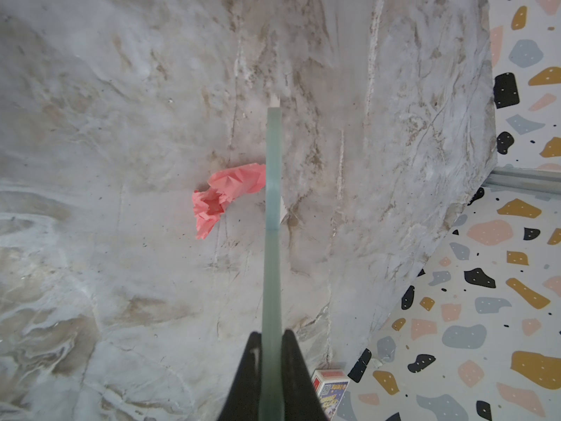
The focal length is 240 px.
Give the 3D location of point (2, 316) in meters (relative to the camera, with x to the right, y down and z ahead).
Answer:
(-0.169, 0.061, 0.137)

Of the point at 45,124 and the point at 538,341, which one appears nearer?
the point at 45,124

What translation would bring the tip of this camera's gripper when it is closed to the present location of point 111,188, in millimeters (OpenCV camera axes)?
(-106, -63, 56)

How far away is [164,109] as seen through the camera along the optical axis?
0.509ft

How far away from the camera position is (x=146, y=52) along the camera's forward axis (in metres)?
0.14

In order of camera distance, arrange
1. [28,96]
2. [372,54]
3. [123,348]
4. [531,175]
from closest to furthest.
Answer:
[28,96], [123,348], [372,54], [531,175]

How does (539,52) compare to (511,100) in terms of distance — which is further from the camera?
(511,100)

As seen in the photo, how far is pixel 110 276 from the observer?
0.16 meters

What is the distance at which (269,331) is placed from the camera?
0.09 meters

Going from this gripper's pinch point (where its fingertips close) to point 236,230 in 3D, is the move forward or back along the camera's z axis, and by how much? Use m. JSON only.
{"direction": "forward", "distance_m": 0.112}

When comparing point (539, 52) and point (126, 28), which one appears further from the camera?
point (539, 52)

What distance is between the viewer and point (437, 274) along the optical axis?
46.1 cm

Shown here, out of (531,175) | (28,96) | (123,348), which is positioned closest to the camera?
(28,96)

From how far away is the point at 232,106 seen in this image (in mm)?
178

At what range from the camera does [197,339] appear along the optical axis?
0.21m

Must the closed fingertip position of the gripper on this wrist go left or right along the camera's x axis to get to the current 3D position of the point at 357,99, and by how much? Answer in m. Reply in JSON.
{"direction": "right", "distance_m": 0.082}

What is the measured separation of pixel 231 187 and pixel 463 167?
0.40 metres

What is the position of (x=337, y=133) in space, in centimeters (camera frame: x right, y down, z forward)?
(5.6, -7.2, 23.8)

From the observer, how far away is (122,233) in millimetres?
160

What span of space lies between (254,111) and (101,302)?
0.573 ft

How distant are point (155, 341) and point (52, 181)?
0.443ft

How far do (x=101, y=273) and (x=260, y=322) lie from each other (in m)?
0.15

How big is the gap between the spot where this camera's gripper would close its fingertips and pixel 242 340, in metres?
0.17

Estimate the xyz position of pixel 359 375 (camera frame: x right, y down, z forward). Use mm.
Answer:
(138, 272, 424)

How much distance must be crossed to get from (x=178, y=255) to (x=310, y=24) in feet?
0.68

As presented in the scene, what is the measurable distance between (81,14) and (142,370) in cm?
23.5

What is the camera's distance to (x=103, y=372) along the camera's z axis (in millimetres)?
177
